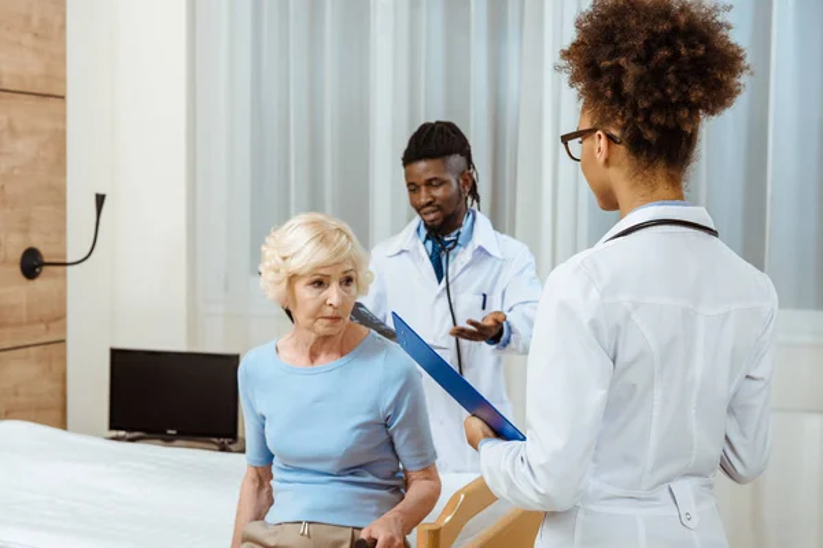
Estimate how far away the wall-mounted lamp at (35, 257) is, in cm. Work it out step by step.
Edge pixels: (19, 265), (105, 197)
Physical span ≈ 36.7 cm
Apparent span = √((105 - 19)² + (265 - 197)²) = 110 px
Focal length ≈ 1010 px
Distance from the camera = focal length · physical span / apparent span = 1010 · 36.7 / 110 = 337.0 cm
